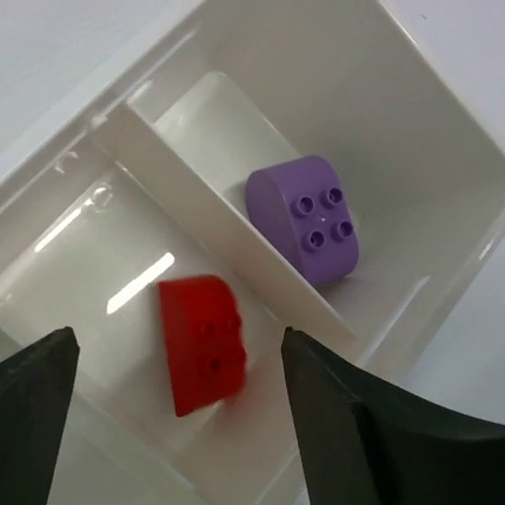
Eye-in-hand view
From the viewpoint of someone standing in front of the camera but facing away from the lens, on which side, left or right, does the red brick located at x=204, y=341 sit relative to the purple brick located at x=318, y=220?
left
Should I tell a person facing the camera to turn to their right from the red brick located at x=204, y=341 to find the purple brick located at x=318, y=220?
no
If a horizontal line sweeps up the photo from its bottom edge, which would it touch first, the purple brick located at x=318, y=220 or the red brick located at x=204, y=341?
the red brick
